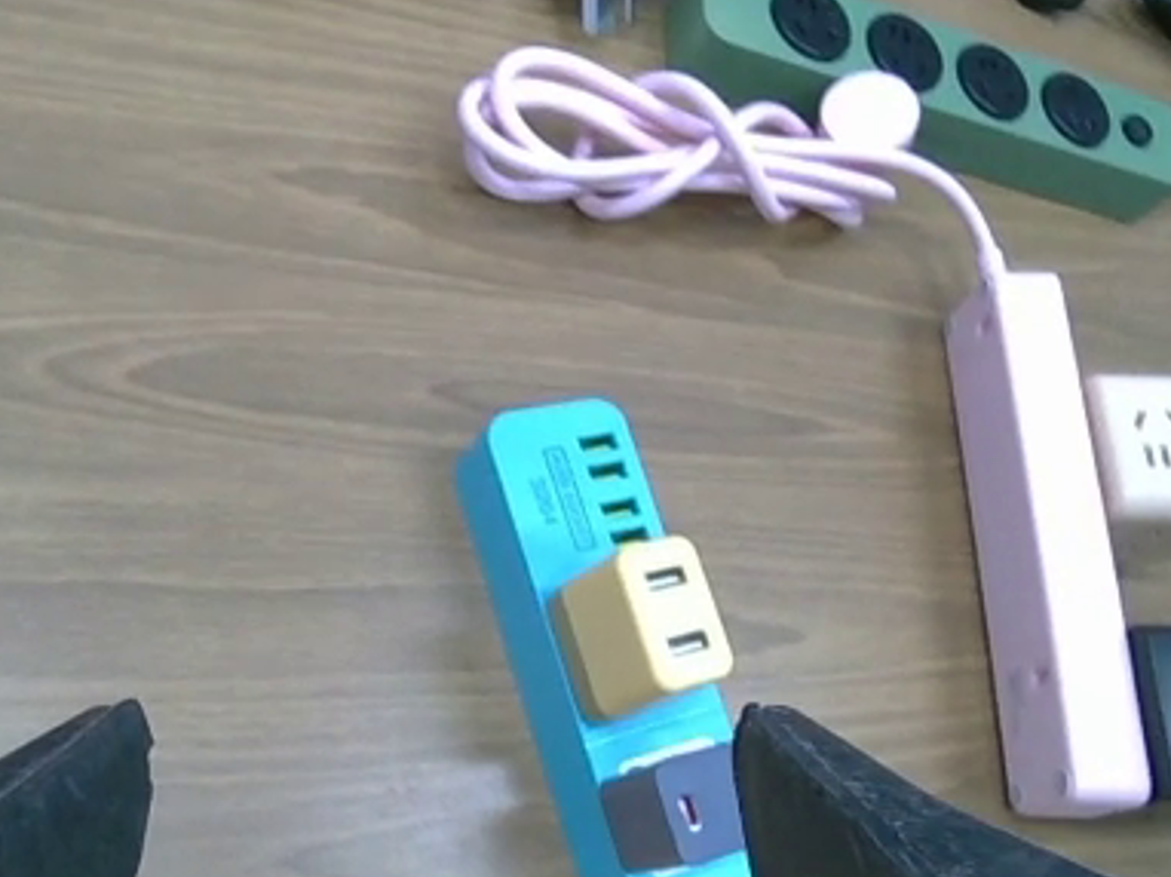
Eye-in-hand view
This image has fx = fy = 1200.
**In a horizontally flipped print of this photo, which half, right or left, should you tell a friend to check for the pink power strip?**
left

**The pink power strip never gets reached by a sideways scan starting at the image centre if the scan goes which way, left or right?**
left

